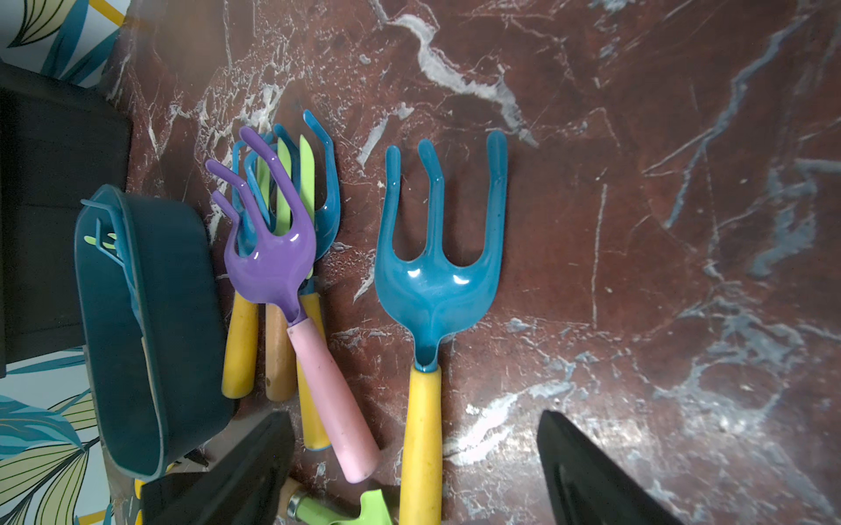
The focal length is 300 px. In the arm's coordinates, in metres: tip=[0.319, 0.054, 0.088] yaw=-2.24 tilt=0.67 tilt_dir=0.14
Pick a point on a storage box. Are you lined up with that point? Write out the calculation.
Storage box: pixel (153, 317)
Going straight down, the gripper lands at: (487, 353)
Gap right in the image: about -0.258 m
Gap up in the image: about 0.002 m
Image right, in the arm's axes = (cos(yaw), sin(yaw)) = (cos(-2.24), sin(-2.24)) = (-0.620, -0.784)
Image up, in the arm's axes = (-sin(yaw), cos(yaw)) = (0.784, -0.620)
Move = gap right * image right + gap up * image up = -0.258 * (-0.620, -0.784) + 0.002 * (0.784, -0.620) = (0.162, 0.201) m
Target = tip + move = (0.319, 0.054) + (0.162, 0.201) = (0.481, 0.255) m
Length of the move = sqrt(0.162^2 + 0.201^2) = 0.258 m
Lined up (within 0.02 m)? 0.258 >= 0.02, so no
